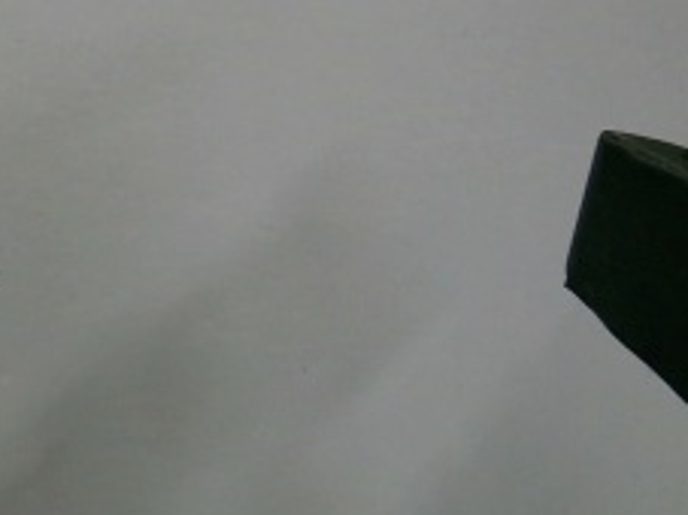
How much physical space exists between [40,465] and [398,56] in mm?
149

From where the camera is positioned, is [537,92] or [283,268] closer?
[283,268]

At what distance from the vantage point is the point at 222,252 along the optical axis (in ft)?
0.528

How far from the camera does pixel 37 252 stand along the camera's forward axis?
5.85 inches

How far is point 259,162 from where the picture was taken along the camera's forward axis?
17.4 cm

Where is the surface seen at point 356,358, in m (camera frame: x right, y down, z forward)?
(0.002, 0.024, 0.159)

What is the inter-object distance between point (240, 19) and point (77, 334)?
10.7cm

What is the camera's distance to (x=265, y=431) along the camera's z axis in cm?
14.7

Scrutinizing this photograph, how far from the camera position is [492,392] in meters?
0.165

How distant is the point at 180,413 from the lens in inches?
5.64

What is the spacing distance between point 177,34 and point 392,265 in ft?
0.300

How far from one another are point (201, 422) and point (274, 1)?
0.423 ft

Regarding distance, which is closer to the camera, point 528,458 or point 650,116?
point 528,458

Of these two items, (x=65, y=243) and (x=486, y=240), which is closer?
(x=65, y=243)

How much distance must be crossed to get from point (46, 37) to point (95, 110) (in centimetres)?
2.9

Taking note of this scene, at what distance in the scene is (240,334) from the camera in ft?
0.505

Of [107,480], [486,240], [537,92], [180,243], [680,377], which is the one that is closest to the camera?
[680,377]

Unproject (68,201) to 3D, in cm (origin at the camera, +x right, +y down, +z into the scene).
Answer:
(-6.9, -1.4, 15.6)

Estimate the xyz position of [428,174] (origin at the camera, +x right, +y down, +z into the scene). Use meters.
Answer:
(0.022, -0.023, 0.186)

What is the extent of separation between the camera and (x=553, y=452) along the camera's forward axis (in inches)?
6.40

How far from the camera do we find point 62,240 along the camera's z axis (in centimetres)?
15.1

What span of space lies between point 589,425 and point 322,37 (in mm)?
127

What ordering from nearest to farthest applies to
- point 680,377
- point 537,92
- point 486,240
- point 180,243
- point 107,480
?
point 680,377 → point 107,480 → point 180,243 → point 486,240 → point 537,92
